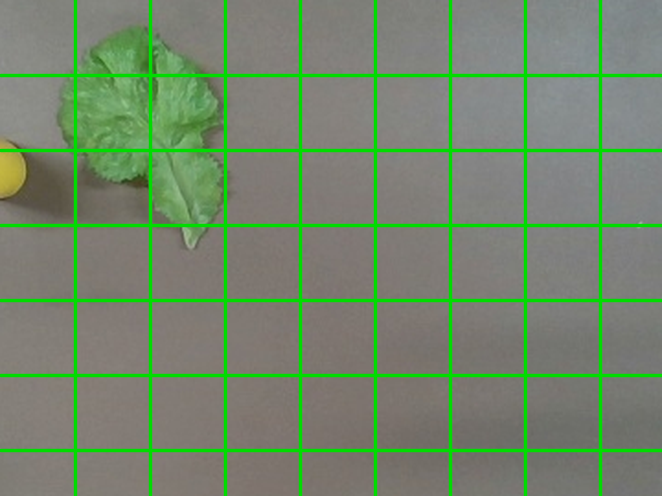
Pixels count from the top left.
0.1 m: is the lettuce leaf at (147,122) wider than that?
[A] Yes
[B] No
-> [A]
